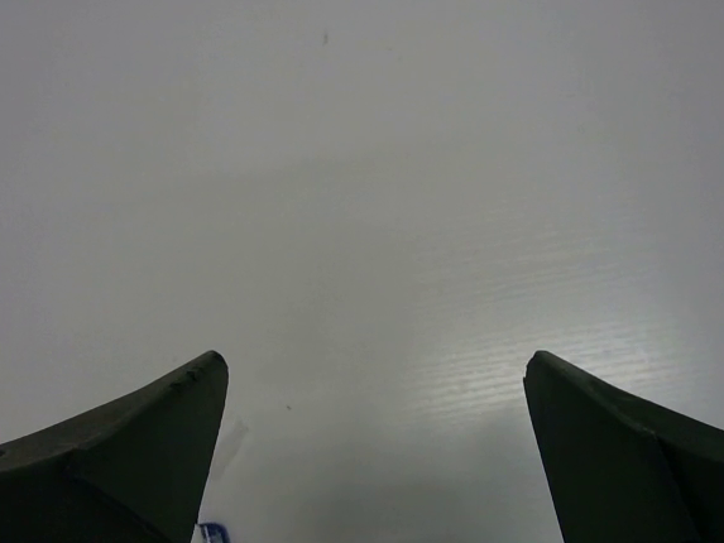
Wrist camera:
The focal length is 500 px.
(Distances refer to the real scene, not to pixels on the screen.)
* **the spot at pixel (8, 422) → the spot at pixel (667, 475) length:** 367 millimetres
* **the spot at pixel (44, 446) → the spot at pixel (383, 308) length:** 207 millimetres
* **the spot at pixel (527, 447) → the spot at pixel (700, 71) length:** 230 millimetres
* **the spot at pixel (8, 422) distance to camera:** 315 millimetres
